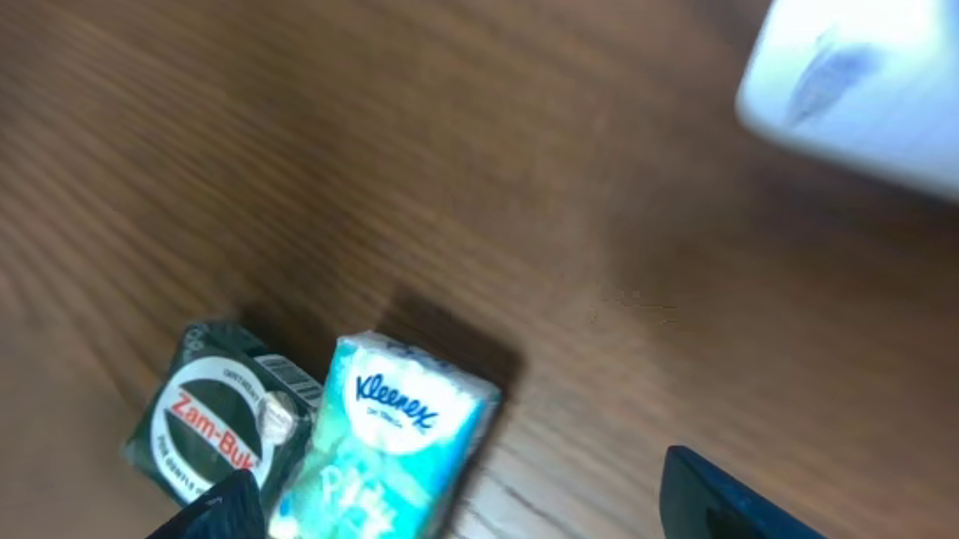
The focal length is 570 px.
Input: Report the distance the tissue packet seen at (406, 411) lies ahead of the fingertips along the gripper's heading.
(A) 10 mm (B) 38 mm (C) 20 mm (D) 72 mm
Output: D
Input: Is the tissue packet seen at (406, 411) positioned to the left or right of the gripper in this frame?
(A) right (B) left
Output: B
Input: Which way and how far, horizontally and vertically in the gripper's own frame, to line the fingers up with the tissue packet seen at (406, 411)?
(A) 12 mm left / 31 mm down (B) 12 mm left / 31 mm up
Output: A
